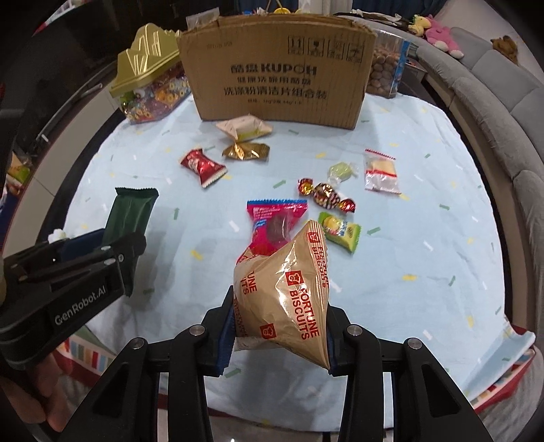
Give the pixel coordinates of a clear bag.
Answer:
(380, 173)

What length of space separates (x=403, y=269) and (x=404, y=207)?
7.3 centimetres

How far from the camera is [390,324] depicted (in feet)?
0.507

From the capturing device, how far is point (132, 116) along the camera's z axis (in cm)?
29.3

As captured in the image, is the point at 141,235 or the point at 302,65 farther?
the point at 302,65

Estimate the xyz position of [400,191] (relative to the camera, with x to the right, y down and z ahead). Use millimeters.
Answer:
(145, -49, 209)

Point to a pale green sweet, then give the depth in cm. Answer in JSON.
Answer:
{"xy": [341, 171], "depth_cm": 21.7}

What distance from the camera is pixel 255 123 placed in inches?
9.32

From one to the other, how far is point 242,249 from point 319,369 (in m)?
0.128

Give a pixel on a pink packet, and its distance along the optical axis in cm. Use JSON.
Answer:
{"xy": [275, 221], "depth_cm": 16.8}

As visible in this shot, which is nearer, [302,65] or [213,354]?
[213,354]

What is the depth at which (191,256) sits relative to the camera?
19.3 cm

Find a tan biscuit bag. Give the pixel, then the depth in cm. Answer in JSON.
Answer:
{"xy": [287, 292], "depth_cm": 7.8}

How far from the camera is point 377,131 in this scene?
0.259 m

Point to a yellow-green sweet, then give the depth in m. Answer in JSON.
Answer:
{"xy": [340, 232], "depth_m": 0.179}

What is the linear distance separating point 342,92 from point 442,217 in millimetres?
195

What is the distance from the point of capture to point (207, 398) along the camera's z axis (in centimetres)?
13.5

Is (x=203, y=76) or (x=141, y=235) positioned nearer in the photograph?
(x=141, y=235)

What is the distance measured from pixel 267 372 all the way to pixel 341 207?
0.163 metres

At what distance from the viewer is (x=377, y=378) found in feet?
0.156

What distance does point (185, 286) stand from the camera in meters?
0.180

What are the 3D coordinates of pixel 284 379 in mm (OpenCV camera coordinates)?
(8, 120, 142)

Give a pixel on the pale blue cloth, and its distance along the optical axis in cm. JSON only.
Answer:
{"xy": [425, 272], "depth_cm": 17.1}
